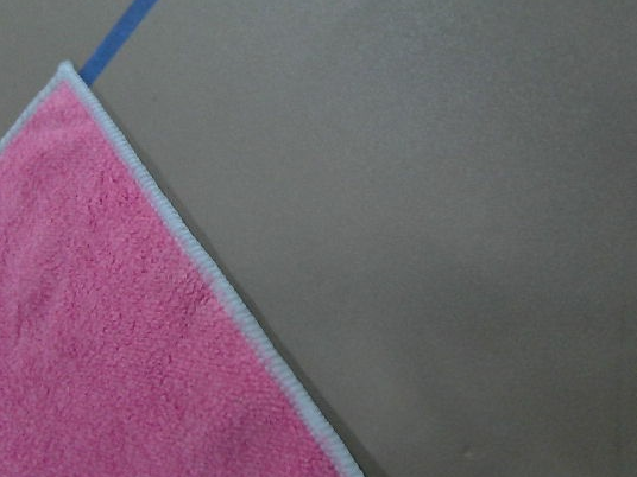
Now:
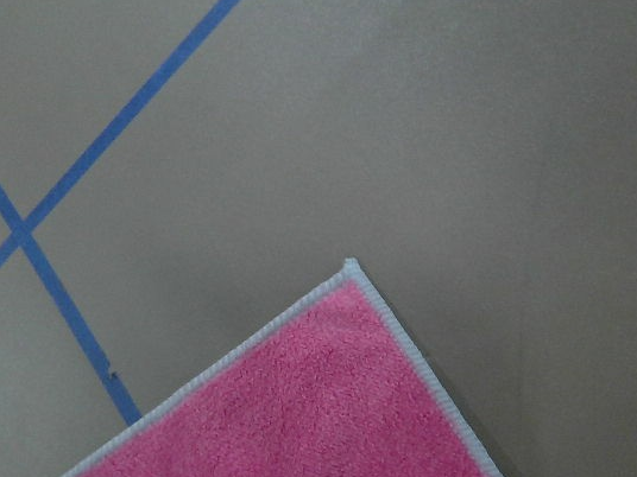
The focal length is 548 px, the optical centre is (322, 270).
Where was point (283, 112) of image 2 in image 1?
[248, 95]
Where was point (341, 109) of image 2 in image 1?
[327, 85]
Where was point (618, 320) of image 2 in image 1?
out of view
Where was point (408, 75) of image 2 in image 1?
[419, 28]
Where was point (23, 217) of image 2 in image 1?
out of view
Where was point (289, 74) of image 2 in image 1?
[255, 42]
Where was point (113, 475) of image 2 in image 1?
out of view
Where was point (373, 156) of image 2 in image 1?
[374, 147]
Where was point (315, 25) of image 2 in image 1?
out of view
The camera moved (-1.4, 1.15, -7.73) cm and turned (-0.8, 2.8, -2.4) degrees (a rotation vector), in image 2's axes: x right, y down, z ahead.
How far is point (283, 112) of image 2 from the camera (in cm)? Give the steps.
Match in image 1: (248, 95)
Lens distortion: small
Corrected for the turn = (248, 95) rotated by (0.8, -2.8, 2.4) degrees = (228, 82)
Shift in x = 228 − 283 = -55 px
Pixels from centre = 228 − 322 = -94 px
Depth = (focal length × move right − pixels from centre × move ahead) ÷ shift = (548 × (-1.4) − (-94) × (-7.73)) ÷ (-55) = (-767.2 − 726.62) ÷ (-55) = -1493.82 ÷ (-55) = 27.2 cm
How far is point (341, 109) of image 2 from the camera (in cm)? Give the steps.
Match in image 1: (327, 85)
Lens distortion: small
Corrected for the turn = (327, 85) rotated by (0.8, -2.8, 2.4) degrees = (308, 76)
Shift in x = 308 − 341 = -33 px
Pixels from centre = 308 − 322 = -14 px
Depth = (focal length × move right − pixels from centre × move ahead) ÷ shift = (548 × (-1.4) − (-14) × (-7.73)) ÷ (-33) = (-767.2 − 108.22) ÷ (-33) = -875.42 ÷ (-33) = 26.5 cm
